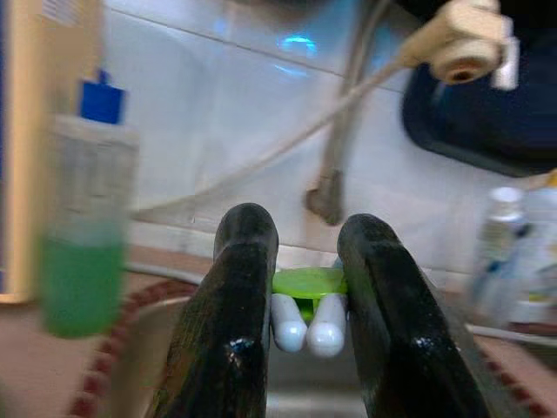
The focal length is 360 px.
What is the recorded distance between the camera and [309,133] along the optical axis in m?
0.388

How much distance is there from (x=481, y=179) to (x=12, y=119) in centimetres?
56.2

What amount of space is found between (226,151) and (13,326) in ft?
0.890

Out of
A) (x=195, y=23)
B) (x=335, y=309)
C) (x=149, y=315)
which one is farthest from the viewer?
(x=195, y=23)

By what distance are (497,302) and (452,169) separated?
19.1 centimetres

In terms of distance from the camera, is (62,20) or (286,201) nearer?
(62,20)

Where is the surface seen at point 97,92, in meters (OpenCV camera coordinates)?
(-0.127, -0.080, 0.241)

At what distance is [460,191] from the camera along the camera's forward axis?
0.521 m

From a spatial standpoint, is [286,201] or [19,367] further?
[286,201]

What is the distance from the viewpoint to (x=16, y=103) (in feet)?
0.735

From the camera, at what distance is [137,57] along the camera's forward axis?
393mm

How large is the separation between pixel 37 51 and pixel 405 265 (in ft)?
0.854

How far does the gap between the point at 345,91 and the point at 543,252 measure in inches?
13.99

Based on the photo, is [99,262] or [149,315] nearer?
[99,262]

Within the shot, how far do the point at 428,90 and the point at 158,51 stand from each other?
32.6 cm

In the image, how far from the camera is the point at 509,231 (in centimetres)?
42.1

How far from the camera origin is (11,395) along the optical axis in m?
0.218

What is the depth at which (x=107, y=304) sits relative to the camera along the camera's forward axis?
0.935 feet

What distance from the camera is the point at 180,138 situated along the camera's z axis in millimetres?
423

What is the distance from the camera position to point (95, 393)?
0.782ft

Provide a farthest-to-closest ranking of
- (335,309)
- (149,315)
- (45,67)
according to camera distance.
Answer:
(149,315) → (45,67) → (335,309)

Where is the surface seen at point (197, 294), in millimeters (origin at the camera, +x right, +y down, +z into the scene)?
(-16, 17, 68)

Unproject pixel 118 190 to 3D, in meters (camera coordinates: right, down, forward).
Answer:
(-0.119, -0.013, 0.256)
